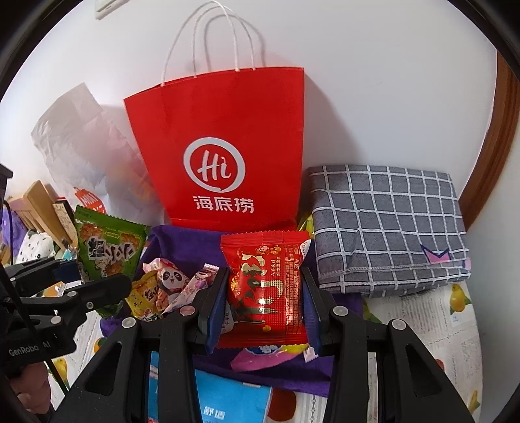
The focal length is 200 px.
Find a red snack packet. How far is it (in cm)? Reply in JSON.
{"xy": [264, 293], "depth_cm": 9.5}
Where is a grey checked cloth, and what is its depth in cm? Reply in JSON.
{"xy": [390, 232], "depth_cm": 27.7}
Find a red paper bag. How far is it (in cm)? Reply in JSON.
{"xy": [221, 138], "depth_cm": 21.4}
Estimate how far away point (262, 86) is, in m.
0.169
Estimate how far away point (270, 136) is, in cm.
20.9
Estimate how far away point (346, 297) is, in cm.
23.3
